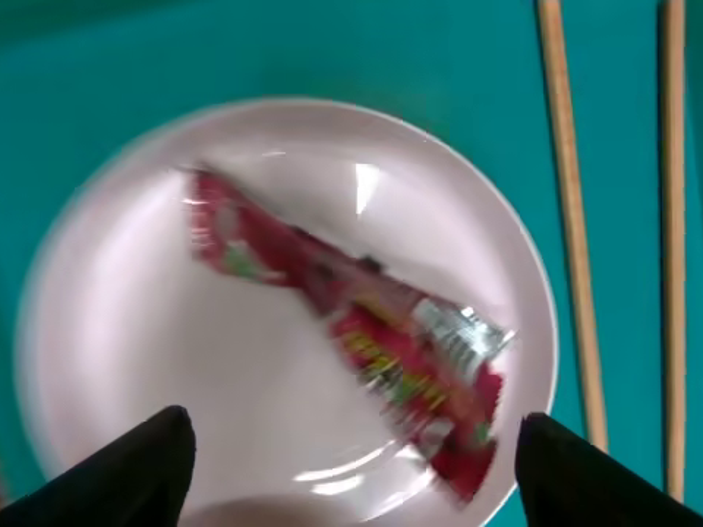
Along the gripper's forward direction, how far do the fingertips have left to the red-and-white wrapper seen at (356, 314)? In meters, please. -> 0.057 metres
Which way is the white plate seen at (138, 322) from the fingertips, left or right, and how far? In meters, please. -> left by 0.081 metres
I need the approach-axis distance from the fingertips to the white plate seen at (138, 322). In meters, please. -> 0.079 metres
